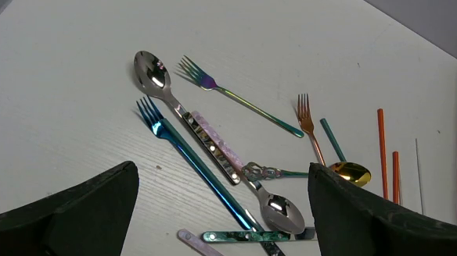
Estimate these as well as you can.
Left of the end effector or right of it, where's the gold spoon at x=352, y=172? Use a full sentence.

Measured against the claw, the gold spoon at x=352, y=172 lies right.

Left of the end effector or right of it, where's the blue fork at x=157, y=123? Use a full sentence.

Measured against the claw, the blue fork at x=157, y=123 lies left.

Left of the end effector or right of it, where's the copper fork at x=304, y=104? Use a full sentence.

Measured against the claw, the copper fork at x=304, y=104 lies right.

How much further along its pointing direction must the tool tip go to reach the level of the copper fork at x=304, y=104? Use a full sentence.

Measured along the approach axis, the fingertips are short of the copper fork at x=304, y=104 by 26.2 centimetres.

